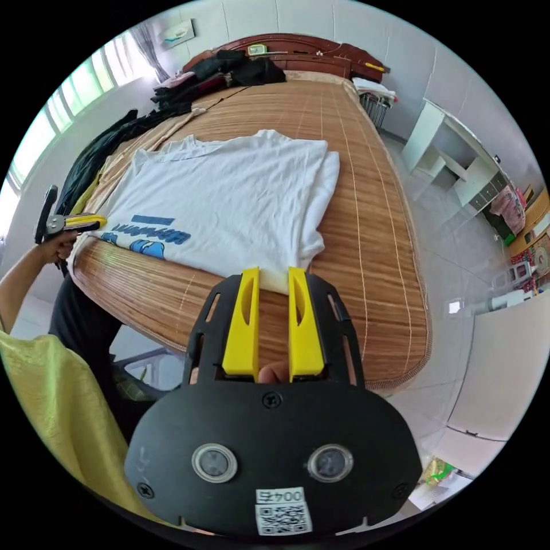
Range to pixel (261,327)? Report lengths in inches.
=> 8.6 in.
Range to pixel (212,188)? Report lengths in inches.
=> 14.3 in.
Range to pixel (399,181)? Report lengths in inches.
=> 14.6 in.
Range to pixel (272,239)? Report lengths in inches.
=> 11.2 in.
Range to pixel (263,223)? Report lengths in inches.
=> 12.1 in.
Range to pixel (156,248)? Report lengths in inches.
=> 10.4 in.
